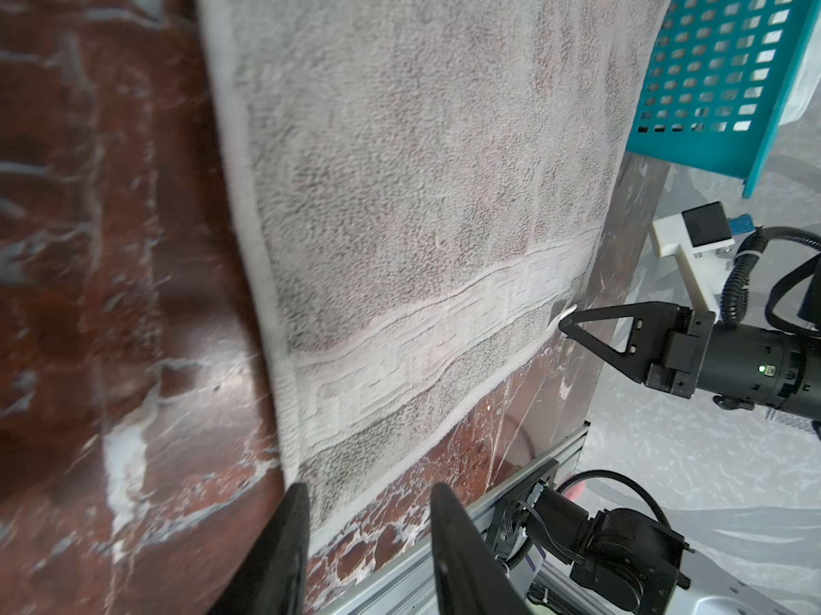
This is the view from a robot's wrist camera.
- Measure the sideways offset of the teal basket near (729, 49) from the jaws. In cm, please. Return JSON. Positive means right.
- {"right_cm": 30.0}
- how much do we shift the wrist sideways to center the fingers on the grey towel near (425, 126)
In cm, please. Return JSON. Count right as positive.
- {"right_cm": 2.3}
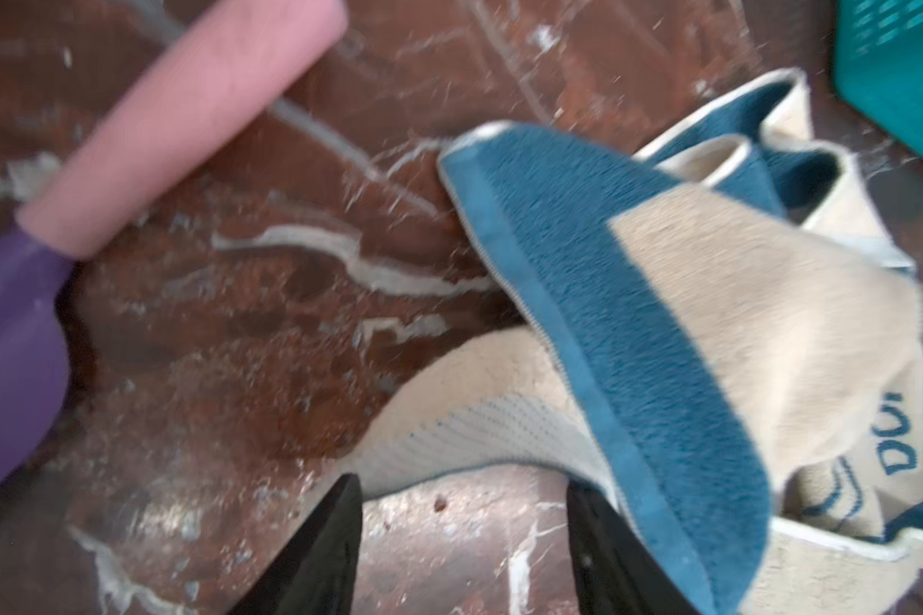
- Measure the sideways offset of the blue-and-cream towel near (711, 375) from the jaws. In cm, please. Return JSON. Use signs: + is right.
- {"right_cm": 8.0}
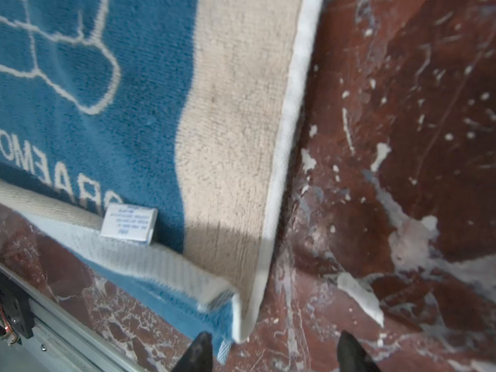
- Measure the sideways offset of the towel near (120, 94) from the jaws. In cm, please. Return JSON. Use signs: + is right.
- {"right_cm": -7.2}
